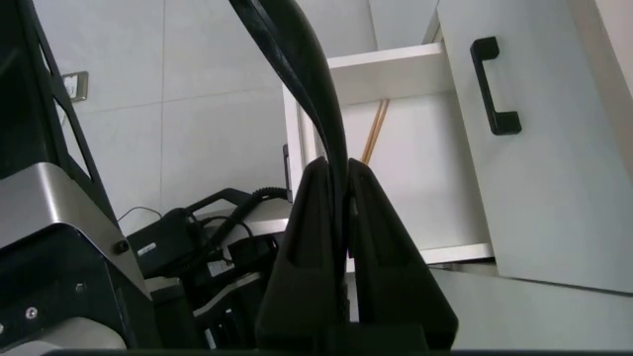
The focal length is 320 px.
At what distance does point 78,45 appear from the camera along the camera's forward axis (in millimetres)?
1260

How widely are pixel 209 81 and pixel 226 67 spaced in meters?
0.078

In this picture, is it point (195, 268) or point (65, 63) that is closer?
point (195, 268)

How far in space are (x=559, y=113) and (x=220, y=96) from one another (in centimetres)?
101.4

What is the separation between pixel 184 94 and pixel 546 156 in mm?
1105

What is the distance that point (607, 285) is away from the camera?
0.697 feet

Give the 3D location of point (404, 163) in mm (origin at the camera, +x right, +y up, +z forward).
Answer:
(165, 28, 579)

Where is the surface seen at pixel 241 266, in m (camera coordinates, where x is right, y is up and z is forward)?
(-0.165, -0.204, 0.754)

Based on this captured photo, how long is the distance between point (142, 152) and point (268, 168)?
0.460 meters

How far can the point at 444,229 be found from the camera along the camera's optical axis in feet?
1.790

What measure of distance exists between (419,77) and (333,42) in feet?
1.827

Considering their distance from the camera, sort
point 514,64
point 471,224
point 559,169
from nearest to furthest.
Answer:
1. point 559,169
2. point 514,64
3. point 471,224

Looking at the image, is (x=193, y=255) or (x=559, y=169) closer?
(x=559, y=169)

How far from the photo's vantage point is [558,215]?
0.253 m

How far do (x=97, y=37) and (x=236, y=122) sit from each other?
72.4 cm

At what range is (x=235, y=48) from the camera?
43.88 inches

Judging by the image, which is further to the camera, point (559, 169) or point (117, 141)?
point (117, 141)

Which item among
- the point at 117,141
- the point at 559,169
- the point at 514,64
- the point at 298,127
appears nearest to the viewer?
the point at 559,169

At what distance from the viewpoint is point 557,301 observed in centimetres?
26.4

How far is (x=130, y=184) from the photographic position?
1.091m

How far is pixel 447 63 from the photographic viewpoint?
0.504 meters

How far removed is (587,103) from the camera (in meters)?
0.211

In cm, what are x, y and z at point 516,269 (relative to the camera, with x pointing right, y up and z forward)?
(20.7, -9.1, 32.3)
